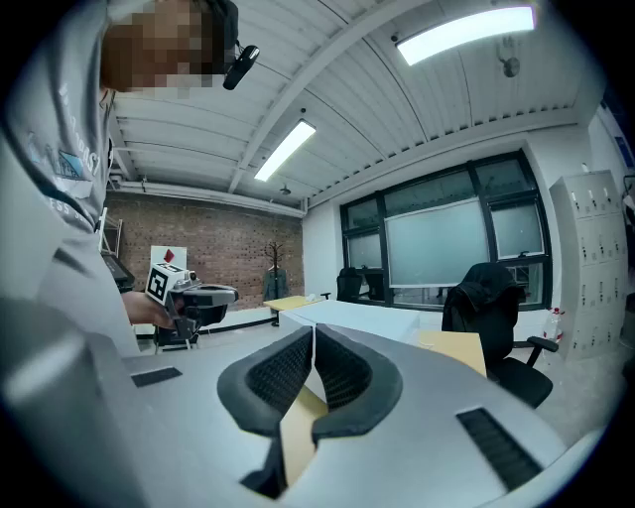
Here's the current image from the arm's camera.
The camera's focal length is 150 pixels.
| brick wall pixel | (x=209, y=239) |
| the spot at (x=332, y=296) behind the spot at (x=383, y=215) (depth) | 0.44 meters |
